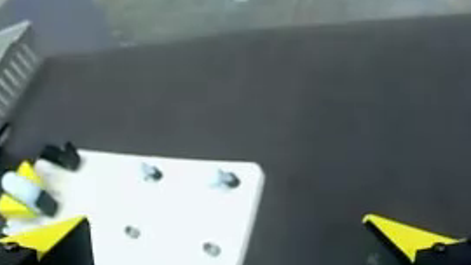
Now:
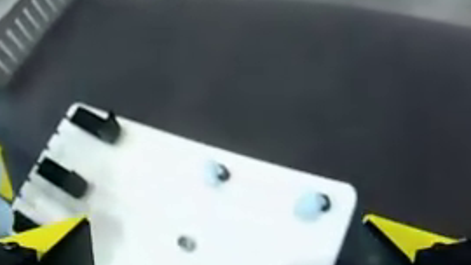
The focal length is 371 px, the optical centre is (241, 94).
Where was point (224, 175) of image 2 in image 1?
[156, 174]
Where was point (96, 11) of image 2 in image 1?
[60, 70]
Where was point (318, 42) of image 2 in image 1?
[229, 62]
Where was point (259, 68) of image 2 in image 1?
[183, 91]
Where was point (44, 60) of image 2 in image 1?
[19, 119]
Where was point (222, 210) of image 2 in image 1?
[157, 201]
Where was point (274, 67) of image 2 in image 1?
[195, 88]
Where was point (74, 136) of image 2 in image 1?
[45, 169]
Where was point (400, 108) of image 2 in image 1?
[296, 97]
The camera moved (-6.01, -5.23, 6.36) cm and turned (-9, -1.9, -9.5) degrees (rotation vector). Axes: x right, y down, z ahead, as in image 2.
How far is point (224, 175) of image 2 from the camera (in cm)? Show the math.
In image 1: (156, 174)
Lens distortion: small
Corrected for the turn = (156, 174) rotated by (9, 1.9, 9.5) degrees = (163, 101)
Parallax in y = 101 - 175 = -74 px
Pixels from centre = 101 - 94 = 7 px
Depth = (focal length * move down - pixels from centre * move ahead) / parallax = (371 * (-5.23) - 7 * 6.36) / (-74) = (-1940.33 - 44.52) / (-74) = -1984.85 / (-74) = 26.8 cm
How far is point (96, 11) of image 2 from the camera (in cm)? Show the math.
In image 1: (60, 70)
Lens distortion: too large to triangulate
Depth ~ 48.4 cm
